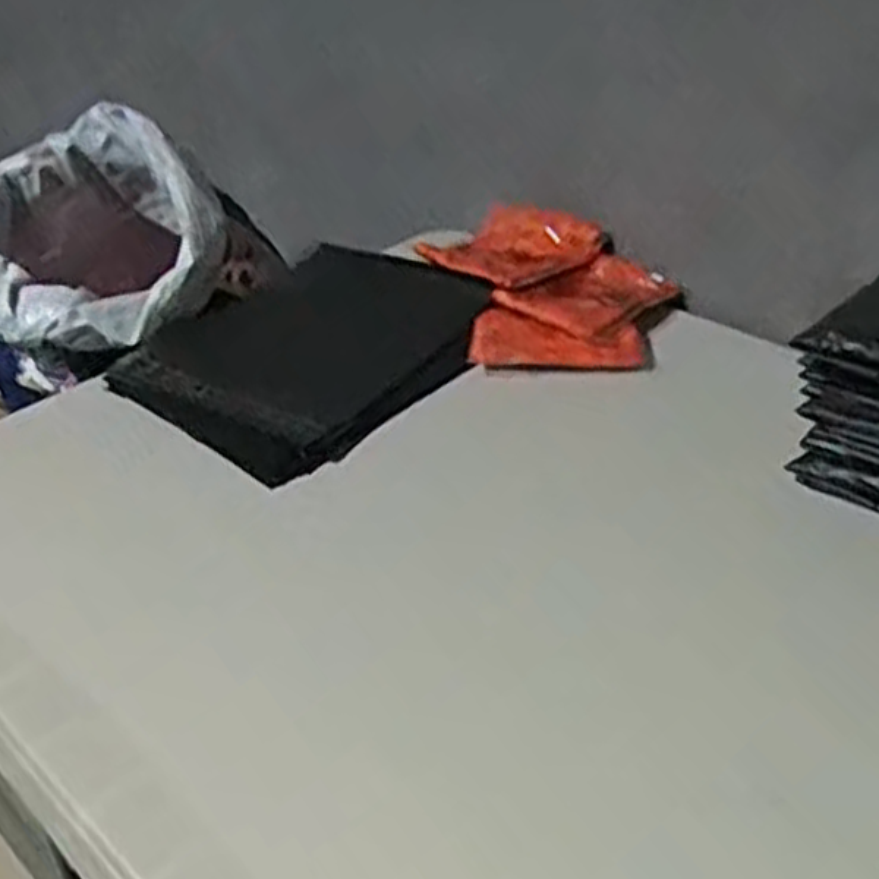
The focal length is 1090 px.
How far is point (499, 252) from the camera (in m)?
0.900
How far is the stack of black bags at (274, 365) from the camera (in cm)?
84.5
